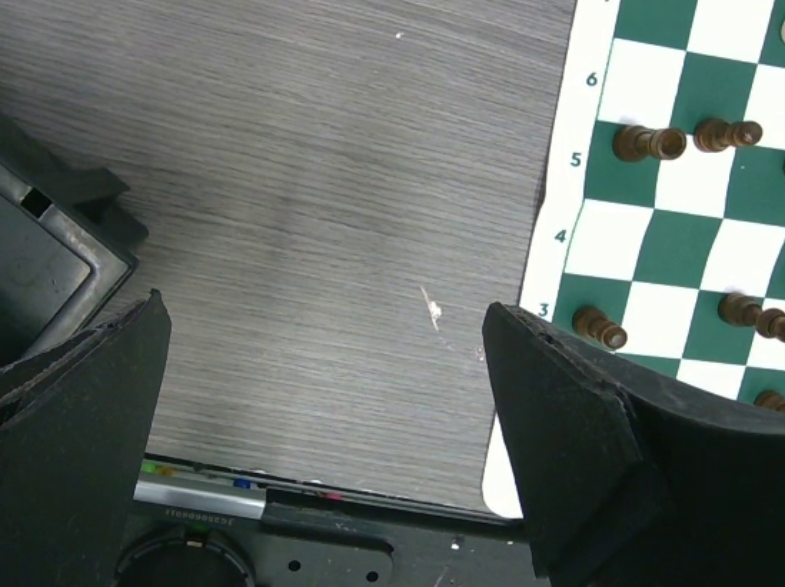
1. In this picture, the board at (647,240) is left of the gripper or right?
right
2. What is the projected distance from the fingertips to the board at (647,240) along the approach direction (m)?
0.093 metres
